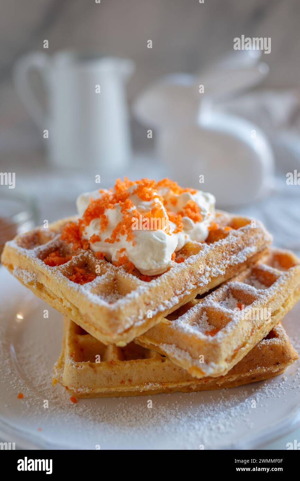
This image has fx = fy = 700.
farther item, the pitcher handle near (28,88) vs the whipped cream dollop near (149,240) ... The pitcher handle
estimated depth of the white pitcher near (80,107) ... 61.0 centimeters
the surface at (210,303) depth from viewpoint ... 38.1 centimeters
